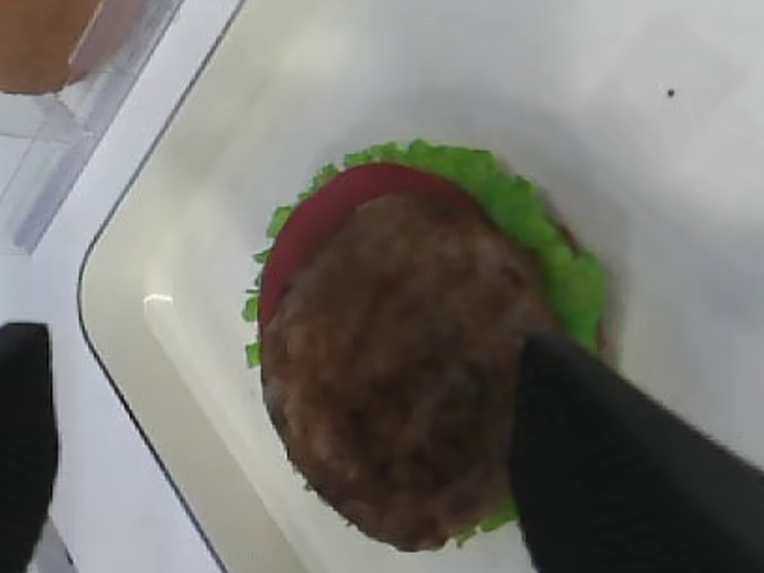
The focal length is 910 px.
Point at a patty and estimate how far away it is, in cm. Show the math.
Position in the image: (395, 337)
Endpoints: (316, 490), (521, 246)
Size in pixels = √((521 - 316)² + (490 - 246)²) = 319 px
Physical size ≈ 8.8 cm
Depth = focal length × physical size / size in pixels = 910 × 8.8 / 319 = 25.1 cm
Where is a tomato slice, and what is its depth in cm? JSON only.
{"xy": [323, 213], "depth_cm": 27.9}
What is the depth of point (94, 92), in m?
0.394
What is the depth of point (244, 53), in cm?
32.4
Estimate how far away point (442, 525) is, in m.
0.239
